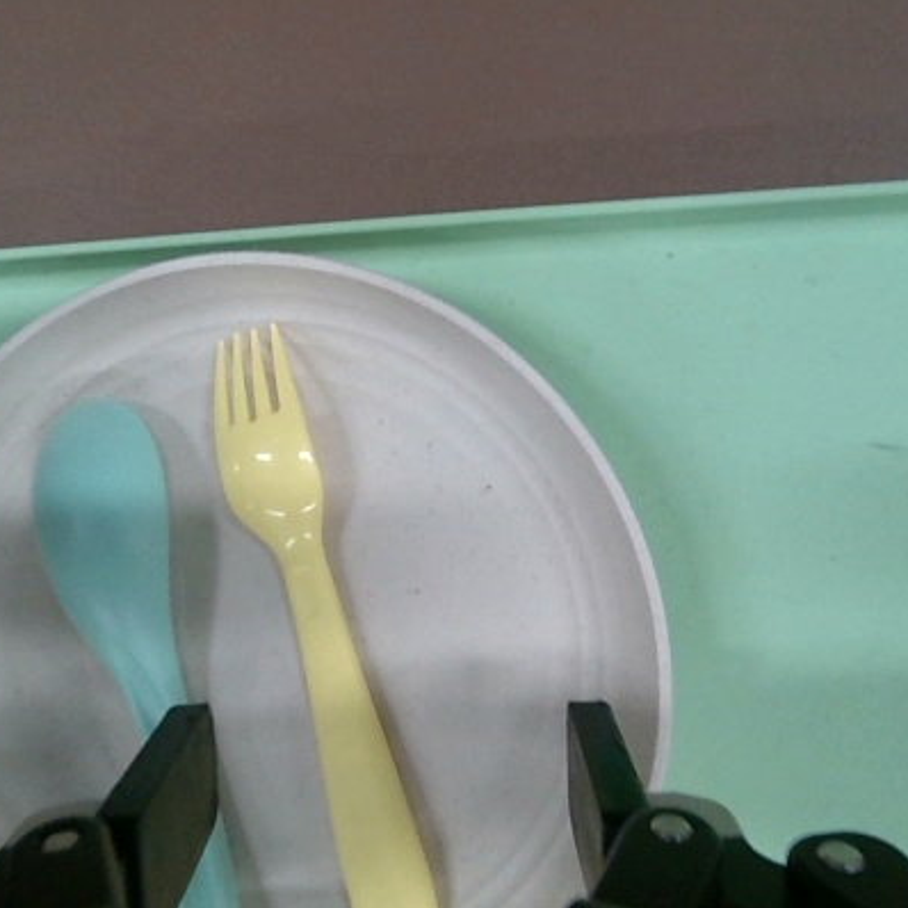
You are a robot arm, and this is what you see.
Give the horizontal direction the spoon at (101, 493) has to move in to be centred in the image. right
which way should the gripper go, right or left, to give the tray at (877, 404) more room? left
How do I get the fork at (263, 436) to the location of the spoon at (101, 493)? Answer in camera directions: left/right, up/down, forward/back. 0.042 m to the left; 0.014 m down; 0.002 m forward
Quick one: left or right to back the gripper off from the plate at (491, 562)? left
